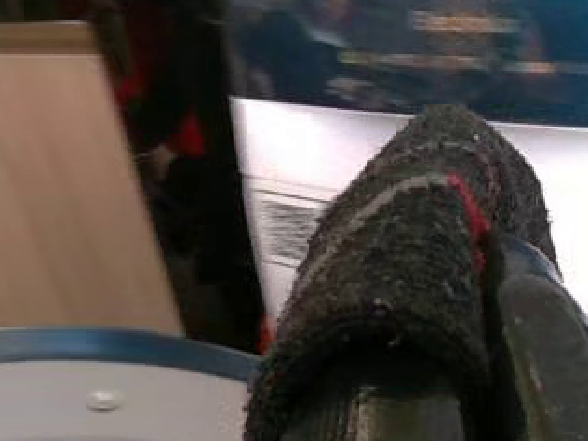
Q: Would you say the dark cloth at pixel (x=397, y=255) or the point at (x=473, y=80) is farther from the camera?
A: The point at (x=473, y=80).
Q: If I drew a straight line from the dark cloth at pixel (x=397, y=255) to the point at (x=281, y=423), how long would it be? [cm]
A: About 1.7 cm.
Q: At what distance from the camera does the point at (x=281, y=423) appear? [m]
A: Approximately 0.062 m.
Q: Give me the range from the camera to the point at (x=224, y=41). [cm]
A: It's roughly 33.4 cm from the lens.
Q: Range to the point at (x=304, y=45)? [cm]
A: It's 31.6 cm away.
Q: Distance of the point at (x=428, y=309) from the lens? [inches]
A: Roughly 2.3 in.
